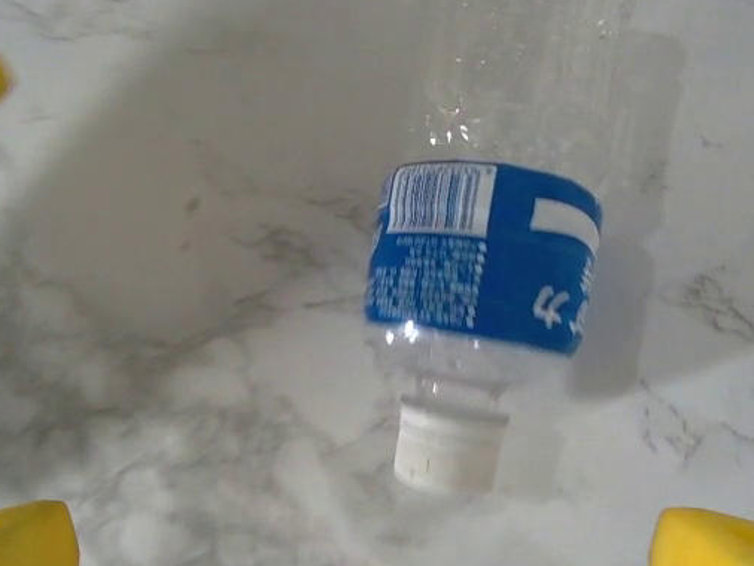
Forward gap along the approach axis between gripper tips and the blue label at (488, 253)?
6.5 centimeters.
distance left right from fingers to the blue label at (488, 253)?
3.0 centimeters right, more or less.
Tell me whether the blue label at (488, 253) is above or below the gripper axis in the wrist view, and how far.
Around 2.5 centimeters up, I think.
